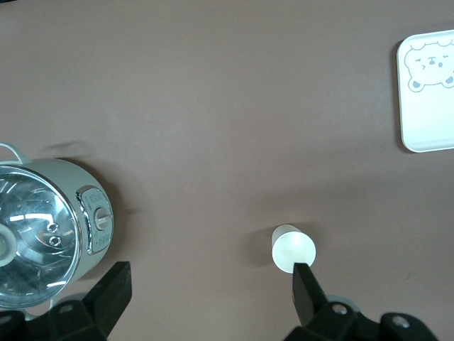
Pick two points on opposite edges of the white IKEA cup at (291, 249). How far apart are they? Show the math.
Actual span ≈ 7.7 cm
Endpoints: (272, 249), (315, 249)
Span in pixels = 315 - 272 = 43 px
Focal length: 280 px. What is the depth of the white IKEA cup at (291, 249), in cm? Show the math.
Depth = focal length * actual span / span in pixels = 280 * 7.7 / 43 = 50.1 cm
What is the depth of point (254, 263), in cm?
57.7
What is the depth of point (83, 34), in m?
0.54
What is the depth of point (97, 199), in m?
0.50
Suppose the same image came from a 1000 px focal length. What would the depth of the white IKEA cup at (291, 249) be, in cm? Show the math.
Depth = focal length * actual span / span in pixels = 1000 * 7.7 / 43 = 179.1 cm
